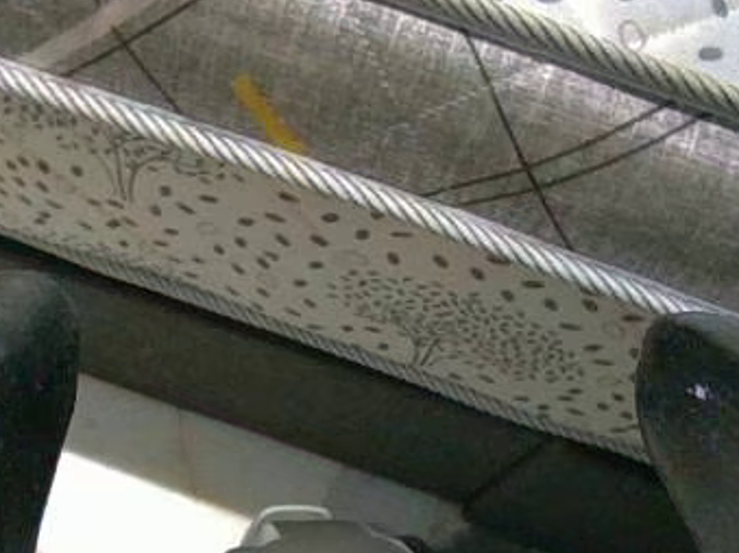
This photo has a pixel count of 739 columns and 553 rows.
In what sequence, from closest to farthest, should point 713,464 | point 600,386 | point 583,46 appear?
point 713,464 < point 583,46 < point 600,386

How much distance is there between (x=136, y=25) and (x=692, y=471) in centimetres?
25.0

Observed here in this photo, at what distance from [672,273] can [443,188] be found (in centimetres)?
8.1

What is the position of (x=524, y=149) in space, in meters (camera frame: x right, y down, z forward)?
(0.049, -0.040, 0.287)

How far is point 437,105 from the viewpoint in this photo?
0.28m

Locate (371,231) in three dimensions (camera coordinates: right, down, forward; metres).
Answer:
(0.000, -0.016, 0.330)

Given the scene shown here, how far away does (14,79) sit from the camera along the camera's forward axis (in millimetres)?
319

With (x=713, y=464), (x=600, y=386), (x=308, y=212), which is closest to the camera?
(x=713, y=464)

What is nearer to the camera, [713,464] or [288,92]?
[713,464]

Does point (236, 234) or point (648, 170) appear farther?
point (236, 234)

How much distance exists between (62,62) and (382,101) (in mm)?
116

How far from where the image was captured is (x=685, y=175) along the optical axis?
281mm

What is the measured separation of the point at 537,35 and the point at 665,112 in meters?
0.05

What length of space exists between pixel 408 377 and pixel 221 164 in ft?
0.55

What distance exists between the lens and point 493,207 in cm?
30.4

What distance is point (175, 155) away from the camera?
32.7 cm

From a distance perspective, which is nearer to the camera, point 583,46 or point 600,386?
point 583,46

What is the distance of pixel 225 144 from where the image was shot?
0.32 metres

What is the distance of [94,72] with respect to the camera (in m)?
0.31

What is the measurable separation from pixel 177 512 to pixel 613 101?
43.1 centimetres

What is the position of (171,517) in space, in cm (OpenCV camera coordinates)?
(-13.4, 16.3, 58.8)

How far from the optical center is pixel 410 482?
0.61 metres

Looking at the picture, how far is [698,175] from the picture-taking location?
28.1cm
